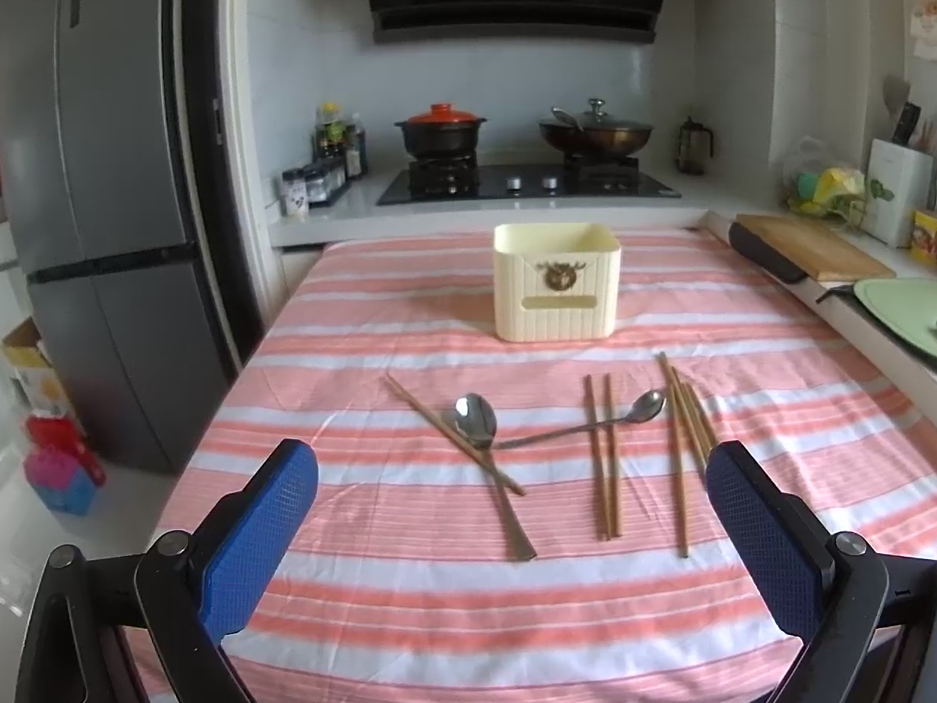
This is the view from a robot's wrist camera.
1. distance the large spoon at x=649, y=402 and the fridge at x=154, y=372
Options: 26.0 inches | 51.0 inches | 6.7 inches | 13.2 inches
51.0 inches
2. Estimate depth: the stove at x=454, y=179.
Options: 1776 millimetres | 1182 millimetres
1182 millimetres
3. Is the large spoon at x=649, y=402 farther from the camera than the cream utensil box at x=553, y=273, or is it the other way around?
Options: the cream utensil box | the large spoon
the cream utensil box
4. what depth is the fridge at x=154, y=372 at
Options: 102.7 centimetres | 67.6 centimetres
102.7 centimetres
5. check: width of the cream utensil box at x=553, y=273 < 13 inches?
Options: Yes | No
Yes
